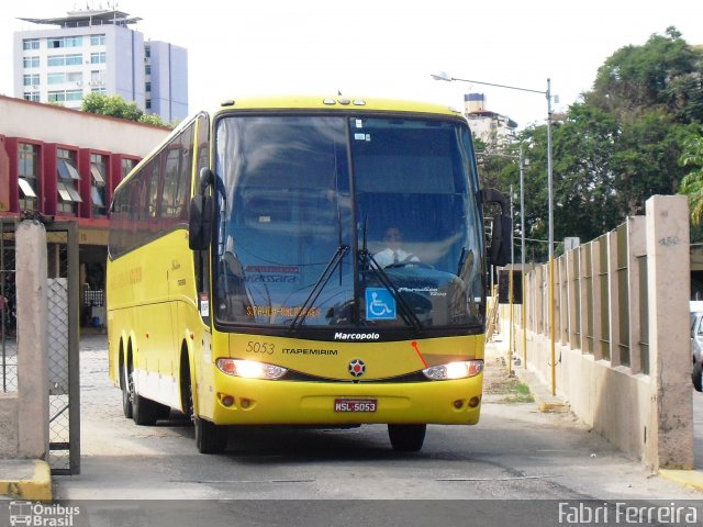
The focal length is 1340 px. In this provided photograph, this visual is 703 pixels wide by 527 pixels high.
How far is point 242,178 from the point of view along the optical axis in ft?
41.9

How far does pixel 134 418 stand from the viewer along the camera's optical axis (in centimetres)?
1931

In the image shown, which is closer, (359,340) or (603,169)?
(359,340)

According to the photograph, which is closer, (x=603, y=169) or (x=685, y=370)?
(x=685, y=370)

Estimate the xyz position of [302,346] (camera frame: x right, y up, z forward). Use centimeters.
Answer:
(-46, -78, 1250)

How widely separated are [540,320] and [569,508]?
63.7ft

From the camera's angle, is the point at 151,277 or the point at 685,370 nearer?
the point at 685,370

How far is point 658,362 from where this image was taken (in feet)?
39.1

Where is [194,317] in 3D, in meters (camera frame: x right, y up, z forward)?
(-1.60, -0.56, 13.65)

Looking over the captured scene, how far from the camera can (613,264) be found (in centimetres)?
1494

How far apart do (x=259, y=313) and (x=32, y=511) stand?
375cm

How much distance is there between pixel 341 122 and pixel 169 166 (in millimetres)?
3413

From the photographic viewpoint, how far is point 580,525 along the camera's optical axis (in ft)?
29.6

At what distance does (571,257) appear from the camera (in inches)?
792

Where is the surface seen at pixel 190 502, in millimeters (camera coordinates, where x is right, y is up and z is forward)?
(-1204, -1788, 9992)

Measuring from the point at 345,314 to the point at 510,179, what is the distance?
213 ft

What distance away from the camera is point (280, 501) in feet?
33.2

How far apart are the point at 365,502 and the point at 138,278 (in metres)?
9.16

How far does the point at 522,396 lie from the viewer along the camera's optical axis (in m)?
24.2

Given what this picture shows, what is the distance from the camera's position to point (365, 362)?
12.6 metres

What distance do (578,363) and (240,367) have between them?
24.8ft

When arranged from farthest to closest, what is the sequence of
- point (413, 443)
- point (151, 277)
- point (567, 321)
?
point (567, 321) → point (151, 277) → point (413, 443)

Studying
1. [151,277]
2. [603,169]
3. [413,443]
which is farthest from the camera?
[603,169]
